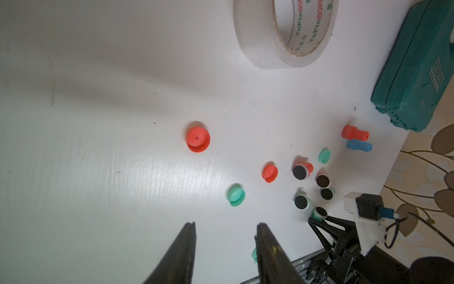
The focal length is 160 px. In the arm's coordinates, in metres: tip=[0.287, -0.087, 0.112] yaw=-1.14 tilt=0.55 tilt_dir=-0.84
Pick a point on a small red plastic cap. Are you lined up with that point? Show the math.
Small red plastic cap: pixel (197, 135)
Where the gripper would land: (181, 165)
Offset right in the picture ≈ 0.019 m
Offset up in the picture ≈ 0.030 m
Picture right, in the arm's axes = (cos(yaw), sin(yaw)) = (cos(-1.14), sin(-1.14)) = (0.418, -0.909)
Picture up, in the arm's axes = (-sin(yaw), cos(yaw)) = (0.909, 0.418)
Move = offset right × picture right + offset up × picture up = 0.019 × (0.418, -0.909) + 0.030 × (0.909, 0.418) = (0.035, -0.005) m
Goal = tip + move = (0.287, -0.087) + (0.035, -0.005) = (0.322, -0.092) m
Length of the move = √(0.035² + (-0.005)²) = 0.035 m
Lined up (within 0.02 m)? 0.035 ≥ 0.02, so no
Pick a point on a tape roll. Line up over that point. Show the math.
Tape roll: pixel (292, 19)
Where the gripper would land: (181, 165)
Offset right in the picture ≈ 0.144 m
Offset up in the picture ≈ 0.150 m
Picture right, in the arm's axes = (cos(yaw), sin(yaw)) = (cos(-1.14), sin(-1.14)) = (0.418, -0.909)
Picture up, in the arm's axes = (-sin(yaw), cos(yaw)) = (0.909, 0.418)
Move = offset right × picture right + offset up × picture up = 0.144 × (0.418, -0.909) + 0.150 × (0.909, 0.418) = (0.197, -0.068) m
Goal = tip + move = (0.287, -0.087) + (0.197, -0.068) = (0.484, -0.155) m
Length of the move = √(0.197² + (-0.068)²) = 0.208 m
Lined up before moving (within 0.02 m)? 0.208 ≥ 0.02, so no
